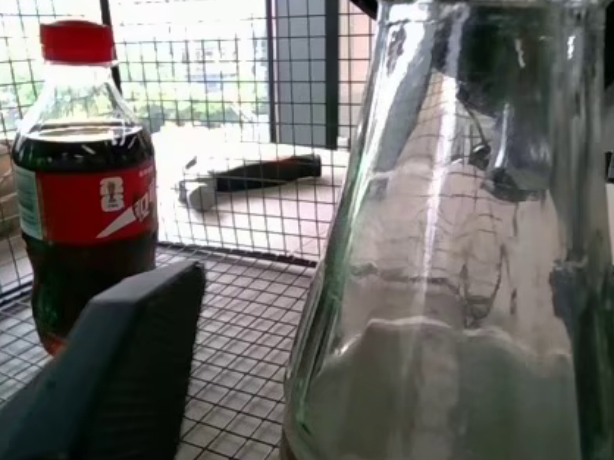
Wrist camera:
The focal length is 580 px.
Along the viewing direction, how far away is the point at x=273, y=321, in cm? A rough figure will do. 32 centimeters.
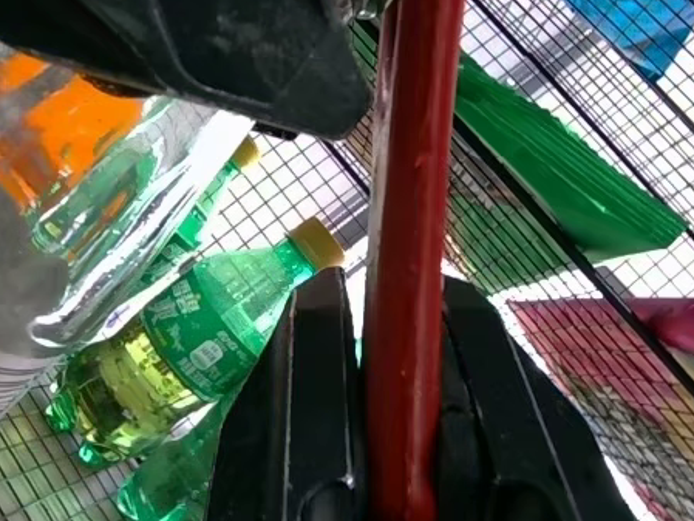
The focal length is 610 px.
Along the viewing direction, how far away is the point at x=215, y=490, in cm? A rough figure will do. 6 centimeters.
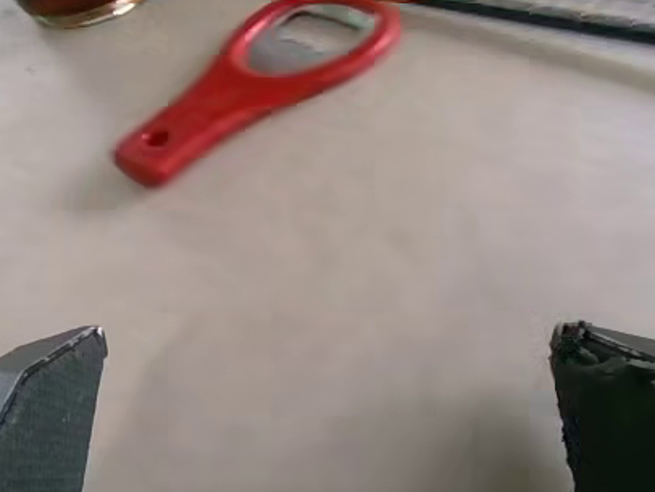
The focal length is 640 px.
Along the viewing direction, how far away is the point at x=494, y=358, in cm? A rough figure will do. 11 centimeters.
